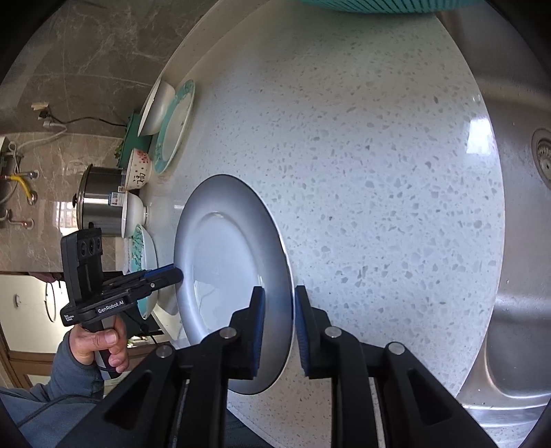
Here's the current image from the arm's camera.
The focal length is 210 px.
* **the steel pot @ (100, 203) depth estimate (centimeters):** 44
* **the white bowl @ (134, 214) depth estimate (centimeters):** 37
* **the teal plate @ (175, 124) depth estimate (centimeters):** 30
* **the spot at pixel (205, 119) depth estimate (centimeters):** 22
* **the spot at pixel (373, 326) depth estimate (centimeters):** 9
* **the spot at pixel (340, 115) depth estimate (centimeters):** 10
